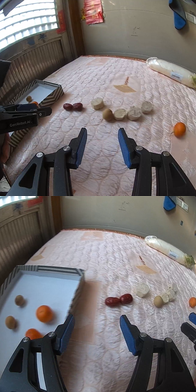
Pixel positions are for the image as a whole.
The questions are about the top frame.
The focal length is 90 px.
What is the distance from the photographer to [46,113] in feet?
0.546

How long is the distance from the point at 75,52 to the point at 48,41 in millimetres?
301

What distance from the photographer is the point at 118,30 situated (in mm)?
586

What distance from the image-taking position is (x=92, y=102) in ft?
0.770

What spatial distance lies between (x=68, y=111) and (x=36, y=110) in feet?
0.347

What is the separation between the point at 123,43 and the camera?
2.124ft

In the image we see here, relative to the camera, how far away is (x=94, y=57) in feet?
2.001

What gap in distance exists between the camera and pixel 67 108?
235 mm

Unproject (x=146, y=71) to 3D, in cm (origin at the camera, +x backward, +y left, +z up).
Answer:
(-38.0, -22.6, 13.0)

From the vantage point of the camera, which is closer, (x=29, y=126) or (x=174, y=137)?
(x=29, y=126)

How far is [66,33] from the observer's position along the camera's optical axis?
2.013 feet

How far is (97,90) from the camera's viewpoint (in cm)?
29.5

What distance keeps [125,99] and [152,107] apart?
0.263 ft

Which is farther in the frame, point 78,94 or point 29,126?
point 78,94

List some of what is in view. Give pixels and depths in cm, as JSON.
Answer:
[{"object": "lone orange", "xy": [179, 129], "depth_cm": 12.6}, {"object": "brown fruit", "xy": [107, 114], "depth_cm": 19.3}, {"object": "dates", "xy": [74, 106], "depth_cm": 23.0}, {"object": "wrapped white radish", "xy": [175, 74], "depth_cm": 28.0}]

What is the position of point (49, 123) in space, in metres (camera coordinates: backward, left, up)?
(-0.212, 0.127, -0.064)

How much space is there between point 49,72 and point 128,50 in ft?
2.082

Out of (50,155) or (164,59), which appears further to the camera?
(164,59)
